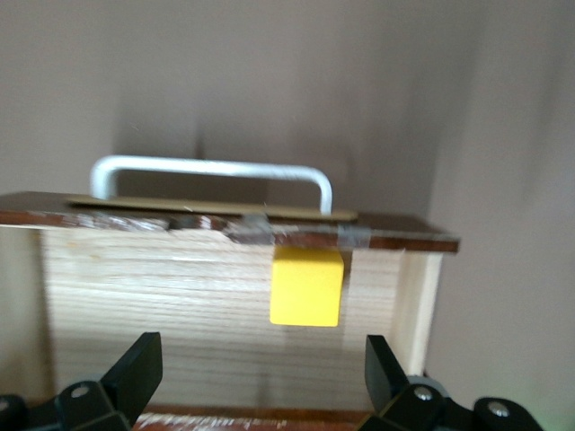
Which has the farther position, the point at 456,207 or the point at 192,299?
the point at 456,207

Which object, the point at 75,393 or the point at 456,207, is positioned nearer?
the point at 75,393

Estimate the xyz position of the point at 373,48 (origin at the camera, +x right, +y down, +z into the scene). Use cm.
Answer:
(8.9, -17.9, 36.7)

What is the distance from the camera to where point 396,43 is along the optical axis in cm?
36.6

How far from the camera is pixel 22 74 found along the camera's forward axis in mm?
371

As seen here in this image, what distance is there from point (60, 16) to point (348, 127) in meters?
0.323

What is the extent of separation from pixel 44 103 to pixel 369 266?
1.268 ft

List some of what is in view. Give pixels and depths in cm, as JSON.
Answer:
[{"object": "block", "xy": [306, 285], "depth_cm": 28.1}]

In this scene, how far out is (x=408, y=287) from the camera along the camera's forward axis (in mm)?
289

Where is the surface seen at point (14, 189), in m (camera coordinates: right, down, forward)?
(-0.321, -0.033, 0.402)

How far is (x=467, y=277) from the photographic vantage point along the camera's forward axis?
1.416 feet

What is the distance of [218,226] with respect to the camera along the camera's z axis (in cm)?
23.4

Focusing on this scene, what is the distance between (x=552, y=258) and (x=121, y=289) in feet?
1.602

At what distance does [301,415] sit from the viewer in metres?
0.333

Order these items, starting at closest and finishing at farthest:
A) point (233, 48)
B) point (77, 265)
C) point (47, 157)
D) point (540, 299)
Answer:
point (77, 265) < point (233, 48) < point (47, 157) < point (540, 299)

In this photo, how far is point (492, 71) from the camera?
1.224ft

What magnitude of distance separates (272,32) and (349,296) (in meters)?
0.279

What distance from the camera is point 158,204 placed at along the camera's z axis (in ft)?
0.825
